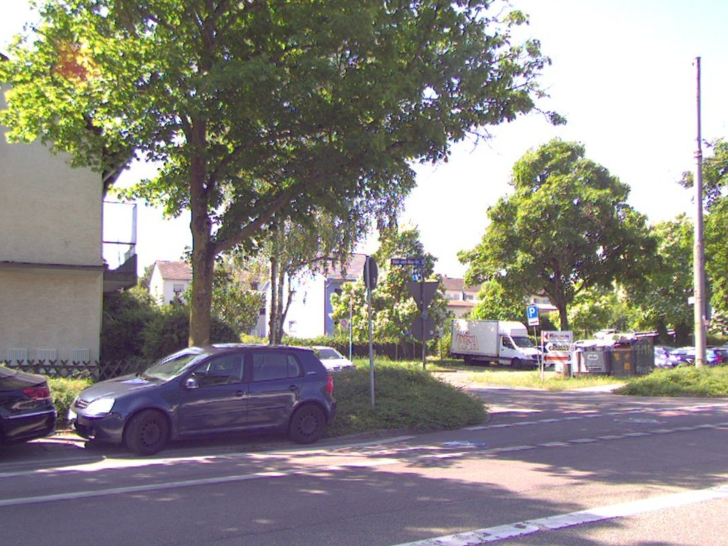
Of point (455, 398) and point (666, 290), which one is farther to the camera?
point (666, 290)

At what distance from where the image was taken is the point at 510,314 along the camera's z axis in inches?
2077

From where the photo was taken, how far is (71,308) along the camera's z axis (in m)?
17.4

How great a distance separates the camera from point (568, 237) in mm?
26383

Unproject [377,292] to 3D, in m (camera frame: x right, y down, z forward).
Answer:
(0.81, 1.26, 44.47)

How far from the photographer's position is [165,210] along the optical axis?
16.7 metres

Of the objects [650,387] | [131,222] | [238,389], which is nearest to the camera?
[238,389]

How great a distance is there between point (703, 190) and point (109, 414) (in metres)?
24.2

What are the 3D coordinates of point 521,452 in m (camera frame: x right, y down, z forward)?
(2.01, 2.24, 8.78)

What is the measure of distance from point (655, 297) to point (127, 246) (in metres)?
54.7

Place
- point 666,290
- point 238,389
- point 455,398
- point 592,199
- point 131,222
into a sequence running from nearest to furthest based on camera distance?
point 238,389
point 455,398
point 131,222
point 592,199
point 666,290

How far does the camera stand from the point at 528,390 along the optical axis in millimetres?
20389

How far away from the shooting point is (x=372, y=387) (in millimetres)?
13141

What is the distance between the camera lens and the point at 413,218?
159 feet

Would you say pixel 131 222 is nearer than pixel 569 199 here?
Yes

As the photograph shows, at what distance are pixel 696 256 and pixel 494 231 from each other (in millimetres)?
7771

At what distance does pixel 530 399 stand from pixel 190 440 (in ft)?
34.3

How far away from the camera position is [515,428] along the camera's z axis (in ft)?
38.0

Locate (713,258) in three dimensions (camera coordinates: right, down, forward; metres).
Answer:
(11.79, -0.41, 24.35)

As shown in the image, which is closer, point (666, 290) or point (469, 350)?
point (469, 350)

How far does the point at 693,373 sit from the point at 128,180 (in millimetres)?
18061

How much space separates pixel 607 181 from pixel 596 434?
813 inches

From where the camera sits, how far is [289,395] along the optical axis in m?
10.2
